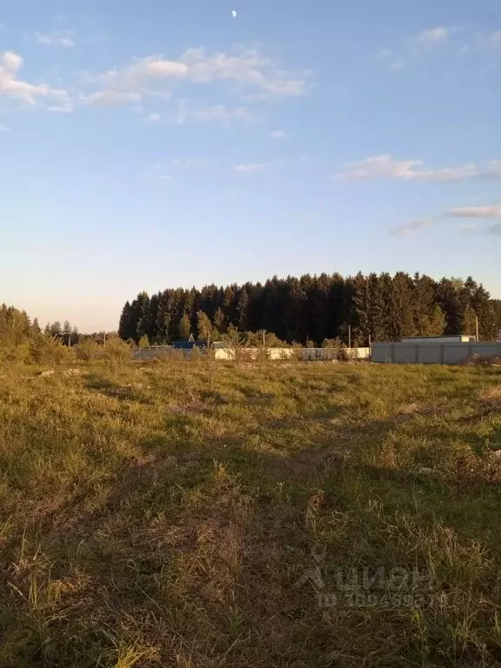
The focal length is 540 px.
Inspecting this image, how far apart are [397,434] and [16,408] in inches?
237

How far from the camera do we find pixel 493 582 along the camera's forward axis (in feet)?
11.5

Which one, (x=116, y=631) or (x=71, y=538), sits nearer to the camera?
(x=116, y=631)

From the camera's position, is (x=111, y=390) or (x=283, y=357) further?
(x=283, y=357)

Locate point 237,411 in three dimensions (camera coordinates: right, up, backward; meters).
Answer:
(-0.25, -1.46, -10.02)

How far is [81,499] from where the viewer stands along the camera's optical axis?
5.14m

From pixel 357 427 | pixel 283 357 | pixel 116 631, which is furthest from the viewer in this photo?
pixel 283 357

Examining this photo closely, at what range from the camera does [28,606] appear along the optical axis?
3.24 meters

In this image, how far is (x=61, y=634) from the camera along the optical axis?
3.04m

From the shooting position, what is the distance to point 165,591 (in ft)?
11.1

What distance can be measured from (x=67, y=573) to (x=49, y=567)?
17 cm

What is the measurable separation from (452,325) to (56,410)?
7336 cm

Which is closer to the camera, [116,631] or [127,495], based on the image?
[116,631]

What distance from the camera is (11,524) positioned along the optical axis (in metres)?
4.39

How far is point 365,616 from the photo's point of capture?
316 cm

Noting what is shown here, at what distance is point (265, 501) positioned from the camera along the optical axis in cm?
518

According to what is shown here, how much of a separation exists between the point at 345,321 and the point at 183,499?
207ft

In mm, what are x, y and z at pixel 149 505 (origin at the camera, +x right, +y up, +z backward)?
(-926, -1569, -4891)

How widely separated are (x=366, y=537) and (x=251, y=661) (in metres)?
1.56

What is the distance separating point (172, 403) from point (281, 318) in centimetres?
6457

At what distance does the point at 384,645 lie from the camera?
9.65 feet

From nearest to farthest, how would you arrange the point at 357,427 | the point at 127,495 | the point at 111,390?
the point at 127,495
the point at 357,427
the point at 111,390

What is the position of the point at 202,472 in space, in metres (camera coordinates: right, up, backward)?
(-0.53, -1.52, -5.85)
